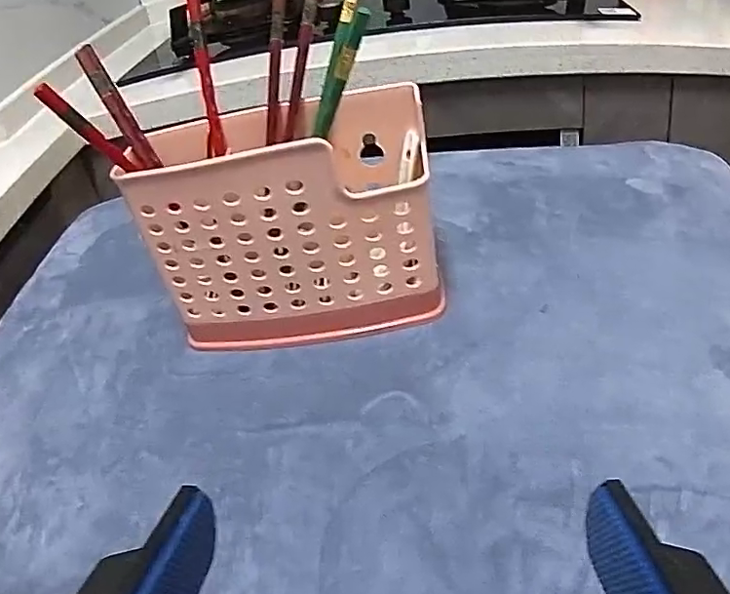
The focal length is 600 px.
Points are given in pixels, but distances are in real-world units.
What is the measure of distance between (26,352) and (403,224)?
13.60 inches

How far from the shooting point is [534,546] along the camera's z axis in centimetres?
27.2

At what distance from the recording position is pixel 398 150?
0.385 m

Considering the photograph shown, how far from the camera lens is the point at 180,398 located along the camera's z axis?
1.290ft

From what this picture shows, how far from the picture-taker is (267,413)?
370 millimetres

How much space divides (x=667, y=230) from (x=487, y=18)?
1.451ft

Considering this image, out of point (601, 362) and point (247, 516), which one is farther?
point (601, 362)

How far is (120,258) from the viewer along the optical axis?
0.543m

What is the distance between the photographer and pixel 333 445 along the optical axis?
34.2cm

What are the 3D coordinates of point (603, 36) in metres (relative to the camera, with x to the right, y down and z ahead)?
(0.288, -0.327, 0.656)

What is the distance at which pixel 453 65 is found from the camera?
0.679 m

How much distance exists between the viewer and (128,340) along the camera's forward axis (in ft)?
1.473

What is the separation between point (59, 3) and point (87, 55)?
0.763 metres

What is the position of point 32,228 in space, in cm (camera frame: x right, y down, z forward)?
(-41.2, -9.0, 66.7)

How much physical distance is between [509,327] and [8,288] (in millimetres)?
562

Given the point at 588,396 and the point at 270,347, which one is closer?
the point at 588,396

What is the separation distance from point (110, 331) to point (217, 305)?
0.127 m

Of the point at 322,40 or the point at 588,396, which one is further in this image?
the point at 322,40

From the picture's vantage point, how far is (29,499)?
347mm

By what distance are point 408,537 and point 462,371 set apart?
11.6cm

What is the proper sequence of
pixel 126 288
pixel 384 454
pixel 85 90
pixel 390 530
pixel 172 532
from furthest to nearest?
1. pixel 85 90
2. pixel 126 288
3. pixel 384 454
4. pixel 390 530
5. pixel 172 532

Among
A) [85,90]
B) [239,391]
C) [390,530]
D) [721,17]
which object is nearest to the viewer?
[390,530]

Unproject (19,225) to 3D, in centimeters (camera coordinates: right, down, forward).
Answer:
(-41.6, -9.2, 64.2)
